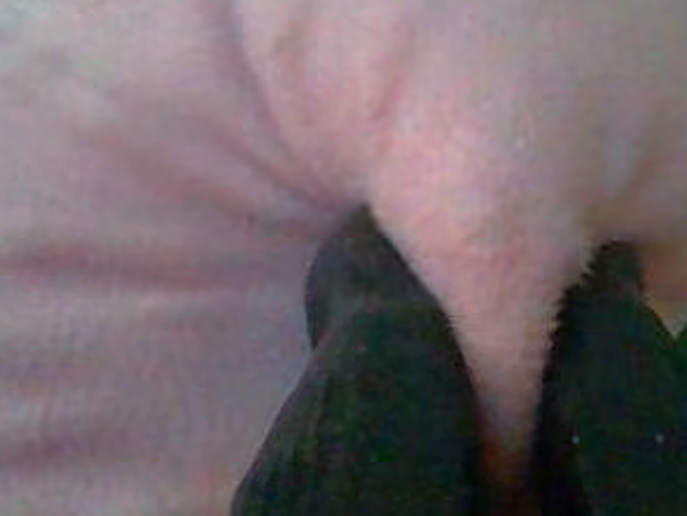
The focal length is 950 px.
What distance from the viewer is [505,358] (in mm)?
72

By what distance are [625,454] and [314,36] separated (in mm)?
52

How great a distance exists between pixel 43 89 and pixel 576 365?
76 mm

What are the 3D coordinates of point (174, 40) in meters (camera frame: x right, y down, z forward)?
(-0.019, -0.025, 0.107)

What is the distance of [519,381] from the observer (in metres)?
0.071

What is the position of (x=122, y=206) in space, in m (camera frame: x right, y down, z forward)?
(-0.024, -0.006, 0.105)

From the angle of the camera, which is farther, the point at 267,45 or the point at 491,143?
the point at 267,45

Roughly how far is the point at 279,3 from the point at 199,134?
0.055 feet

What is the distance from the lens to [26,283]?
0.102 meters

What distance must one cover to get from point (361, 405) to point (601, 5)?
0.161 ft

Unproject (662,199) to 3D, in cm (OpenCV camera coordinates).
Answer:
(3.1, -0.6, 9.1)

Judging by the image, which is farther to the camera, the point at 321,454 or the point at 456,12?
the point at 456,12

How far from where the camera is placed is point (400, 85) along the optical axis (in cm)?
8.5

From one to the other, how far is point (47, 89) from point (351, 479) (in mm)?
72

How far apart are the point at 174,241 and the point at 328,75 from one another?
26mm

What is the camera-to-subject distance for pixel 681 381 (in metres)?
0.068

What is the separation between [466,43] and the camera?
0.273ft

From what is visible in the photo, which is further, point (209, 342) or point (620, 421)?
point (209, 342)

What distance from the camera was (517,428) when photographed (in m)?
0.071

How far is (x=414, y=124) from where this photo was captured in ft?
0.270

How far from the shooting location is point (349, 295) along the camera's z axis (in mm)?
75
